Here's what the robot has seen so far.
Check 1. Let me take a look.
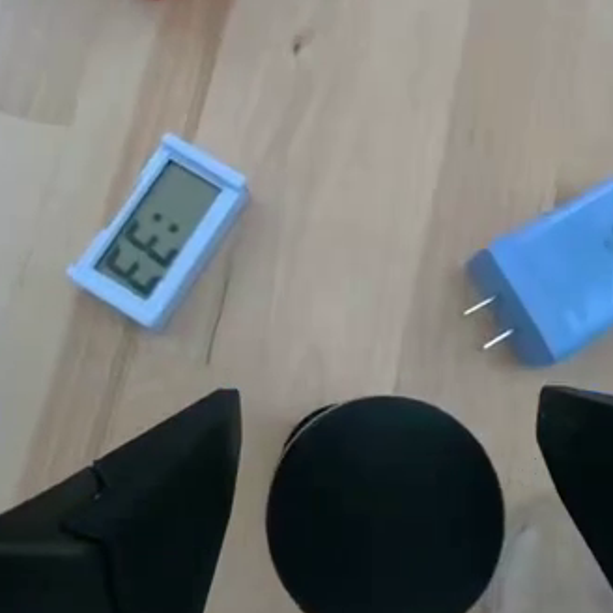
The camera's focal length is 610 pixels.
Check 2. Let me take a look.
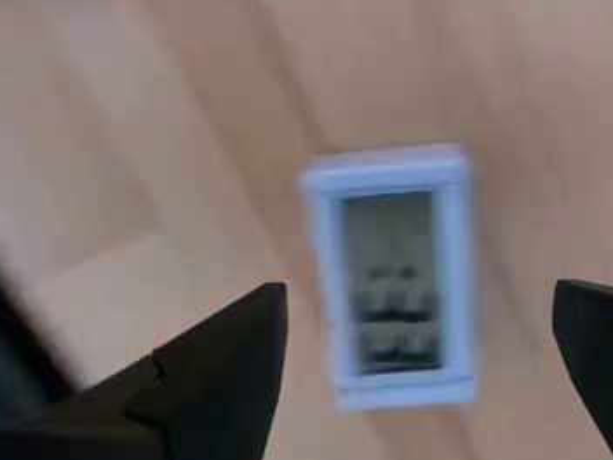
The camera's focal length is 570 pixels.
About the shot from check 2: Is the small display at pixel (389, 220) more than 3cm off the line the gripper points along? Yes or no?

no

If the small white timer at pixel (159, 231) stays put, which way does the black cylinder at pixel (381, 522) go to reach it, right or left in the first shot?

left

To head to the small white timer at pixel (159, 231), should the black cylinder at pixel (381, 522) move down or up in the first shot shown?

up

